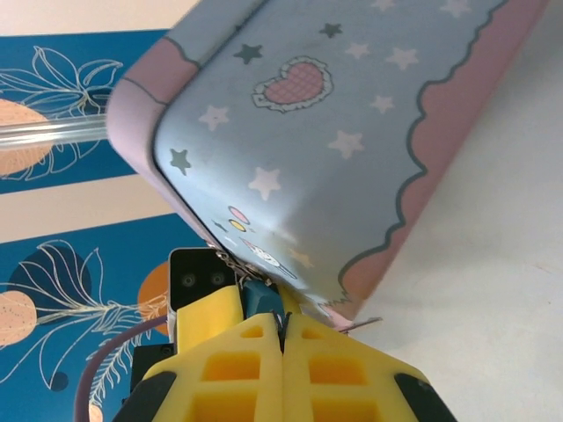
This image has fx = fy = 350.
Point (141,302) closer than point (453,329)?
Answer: No
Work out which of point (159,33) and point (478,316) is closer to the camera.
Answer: Point (478,316)
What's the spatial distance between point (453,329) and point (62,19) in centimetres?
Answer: 65.7 cm
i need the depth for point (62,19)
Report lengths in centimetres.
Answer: 52.6 cm
